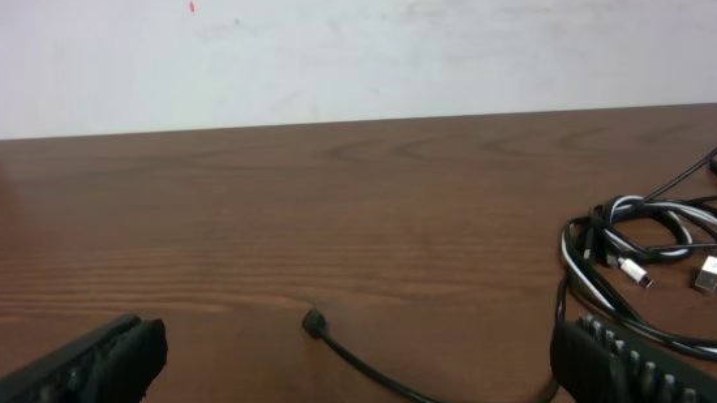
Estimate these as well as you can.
From the viewpoint of this photo, the surface at x=644, y=30 is 55 cm away.
The surface at x=223, y=329 is at a depth of 31 cm.
The Euclidean distance from the surface at x=402, y=44 to the surface at x=420, y=208 measures 25 cm.
Measured from the camera, the surface at x=402, y=44 is 56 cm away.
Out of the surface at x=498, y=295 and the surface at x=420, y=208, the one further from the camera is the surface at x=420, y=208.
From the lens, the surface at x=13, y=144 is about 61 cm away.
